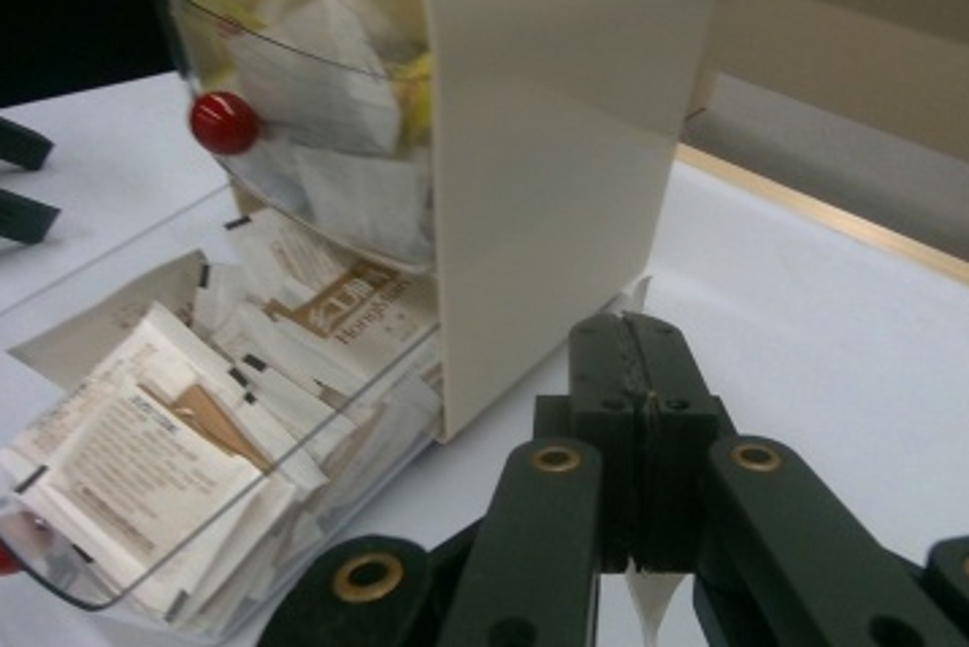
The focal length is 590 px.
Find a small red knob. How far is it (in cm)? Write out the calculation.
Position in the image: (226, 120)
Edge pixels: (224, 93), (224, 152)
Span in the image = 152 − 93 = 59 px
Physical span ≈ 1.6 cm
Depth = focal length × physical span / span in the image = 590 × 1.6 / 59 = 16.0 cm
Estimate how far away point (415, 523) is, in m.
0.23
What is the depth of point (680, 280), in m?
0.36
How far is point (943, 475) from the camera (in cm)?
27.6
